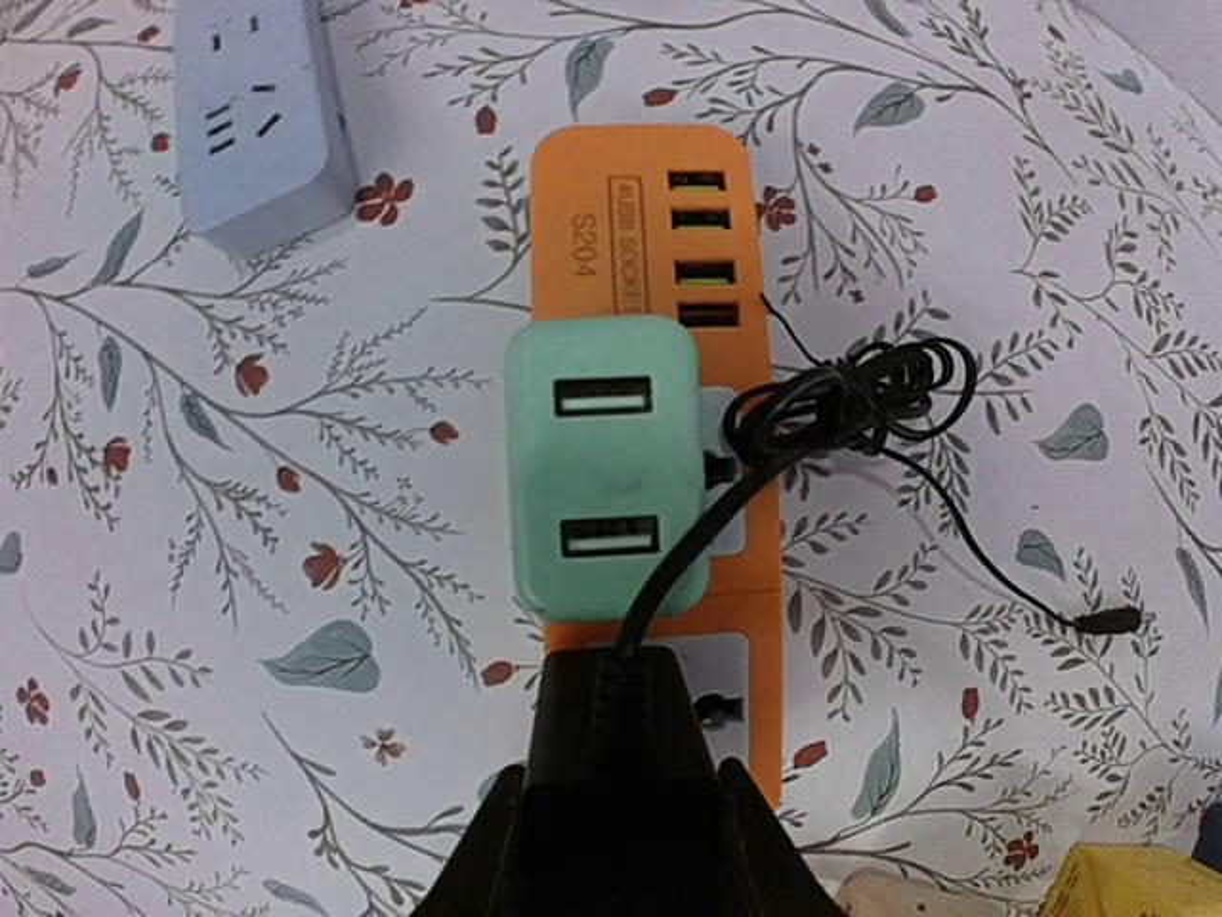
Is the pale green USB adapter wider than 0.056 meters across?

no

Judging by the image, which way, down or up, should the pale green USB adapter go to reach the orange power strip seen at <631, 201>?

up

in the photo, does the pale green USB adapter have to go down or up to get to the white power strip seen at <264, 157>?

up

In this photo, with respect to the pale green USB adapter, does the white power strip seen at <264, 157> appear left or right?

left

